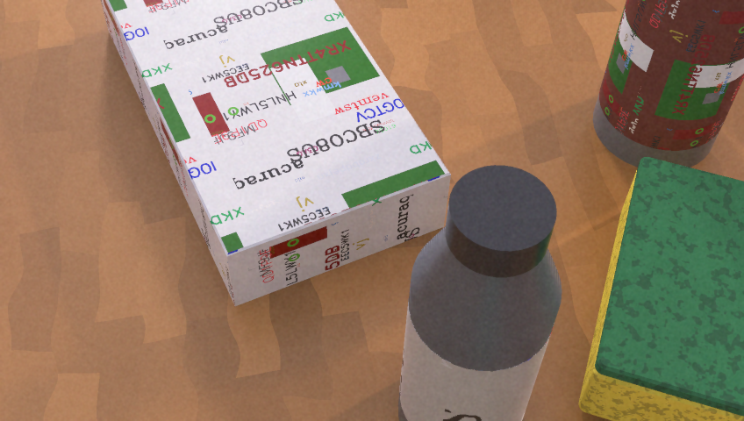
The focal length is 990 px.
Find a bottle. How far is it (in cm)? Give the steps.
Location: (482, 302)
Edges: (410, 288), (560, 303)
Size in pixels = sqrt((560 - 410)**2 + (303 - 288)**2) = 151 px
True size ~ 4.5 cm
Depth = focal length * true size / size in pixels = 990 * 4.5 / 151 = 29.5 cm
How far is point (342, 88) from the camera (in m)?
0.428
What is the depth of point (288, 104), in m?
0.422
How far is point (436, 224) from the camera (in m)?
0.426
